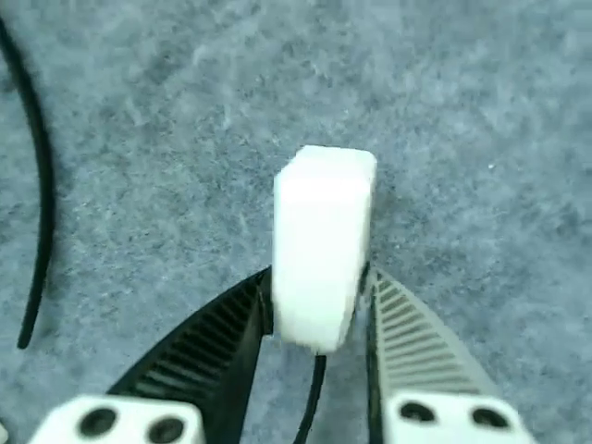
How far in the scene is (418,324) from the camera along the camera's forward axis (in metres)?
0.100

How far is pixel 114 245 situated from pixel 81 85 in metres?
0.049

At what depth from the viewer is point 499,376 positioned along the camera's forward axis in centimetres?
14.3

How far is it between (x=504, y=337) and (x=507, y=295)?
15 mm

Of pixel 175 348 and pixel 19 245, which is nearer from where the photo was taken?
pixel 175 348

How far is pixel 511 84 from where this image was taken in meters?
0.114

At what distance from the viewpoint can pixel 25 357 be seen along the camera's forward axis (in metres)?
0.148

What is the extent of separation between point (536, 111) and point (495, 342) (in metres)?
0.074

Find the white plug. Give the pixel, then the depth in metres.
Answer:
[324, 217], 0.101 metres

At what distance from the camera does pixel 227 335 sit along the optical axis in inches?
3.94

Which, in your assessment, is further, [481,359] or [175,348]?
[481,359]

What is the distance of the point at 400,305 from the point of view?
0.349 ft

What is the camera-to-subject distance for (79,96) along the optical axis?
0.121m

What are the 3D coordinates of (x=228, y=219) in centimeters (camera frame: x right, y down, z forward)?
(-2.1, -0.1, 13.1)

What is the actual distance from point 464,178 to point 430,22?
0.044 meters

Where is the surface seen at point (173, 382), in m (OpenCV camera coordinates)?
(-0.025, 0.032, 0.085)

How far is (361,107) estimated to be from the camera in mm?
119

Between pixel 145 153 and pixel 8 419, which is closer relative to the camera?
pixel 145 153
